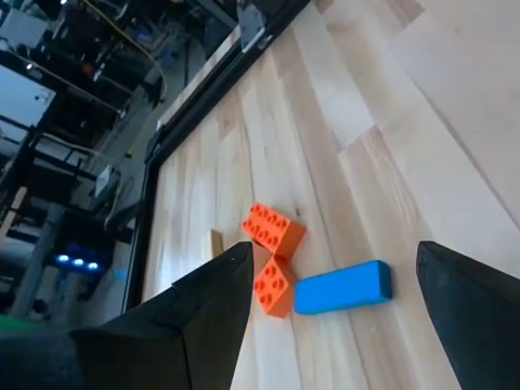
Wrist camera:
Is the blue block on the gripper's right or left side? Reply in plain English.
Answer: The blue block? right.
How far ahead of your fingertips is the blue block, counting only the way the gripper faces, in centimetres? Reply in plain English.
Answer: About 10.3 cm along the axis.
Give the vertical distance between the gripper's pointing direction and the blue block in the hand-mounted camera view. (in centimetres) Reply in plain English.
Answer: The blue block is 8.1 cm down.
